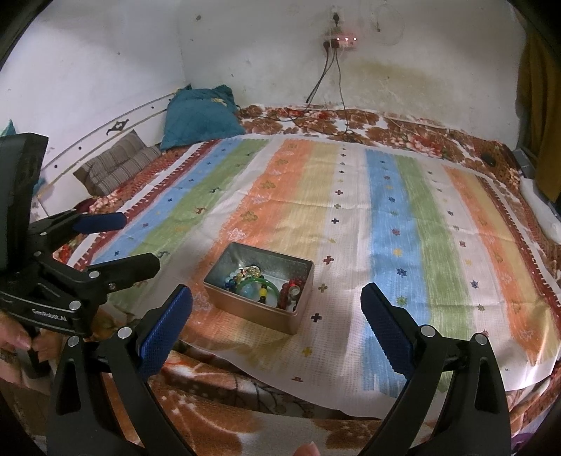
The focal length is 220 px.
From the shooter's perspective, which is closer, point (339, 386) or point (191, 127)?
point (339, 386)

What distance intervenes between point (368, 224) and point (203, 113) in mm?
869

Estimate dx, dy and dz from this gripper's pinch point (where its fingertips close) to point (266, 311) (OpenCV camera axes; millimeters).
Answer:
(-18, 67, 130)

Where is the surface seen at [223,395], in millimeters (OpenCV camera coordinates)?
(-56, 163, 161)

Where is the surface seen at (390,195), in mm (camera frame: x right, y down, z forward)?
(294, -91, 515)

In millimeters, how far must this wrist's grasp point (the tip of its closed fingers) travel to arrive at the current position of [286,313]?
135

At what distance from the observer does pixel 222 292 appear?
276mm

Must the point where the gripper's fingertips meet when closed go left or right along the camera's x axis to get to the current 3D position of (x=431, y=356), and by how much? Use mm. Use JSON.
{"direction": "right", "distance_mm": 52}

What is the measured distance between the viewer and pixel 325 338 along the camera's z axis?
26.7 cm

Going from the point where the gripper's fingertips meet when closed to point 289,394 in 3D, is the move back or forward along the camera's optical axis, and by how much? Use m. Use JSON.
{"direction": "forward", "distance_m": 0.042}

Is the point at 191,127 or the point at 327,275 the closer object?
the point at 327,275

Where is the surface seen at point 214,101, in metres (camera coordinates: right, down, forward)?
(-0.343, -0.665, 0.944)

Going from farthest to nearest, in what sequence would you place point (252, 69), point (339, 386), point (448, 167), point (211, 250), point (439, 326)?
point (252, 69)
point (448, 167)
point (211, 250)
point (439, 326)
point (339, 386)

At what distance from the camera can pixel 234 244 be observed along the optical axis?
34.6 centimetres

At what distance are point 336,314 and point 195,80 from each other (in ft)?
4.865

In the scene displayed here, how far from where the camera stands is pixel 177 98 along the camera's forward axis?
0.974m

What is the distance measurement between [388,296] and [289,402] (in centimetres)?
23.1

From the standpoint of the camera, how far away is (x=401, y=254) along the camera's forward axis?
376mm

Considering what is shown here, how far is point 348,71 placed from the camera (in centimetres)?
82.5

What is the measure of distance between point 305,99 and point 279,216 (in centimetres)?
86.6

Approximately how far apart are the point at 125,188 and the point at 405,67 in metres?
1.346

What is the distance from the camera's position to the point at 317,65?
2.794ft

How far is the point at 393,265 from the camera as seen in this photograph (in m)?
0.355

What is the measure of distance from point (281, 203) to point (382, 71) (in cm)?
90.2

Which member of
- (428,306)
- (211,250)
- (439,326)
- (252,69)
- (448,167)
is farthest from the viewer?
(252,69)

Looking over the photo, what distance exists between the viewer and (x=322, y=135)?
0.837 metres
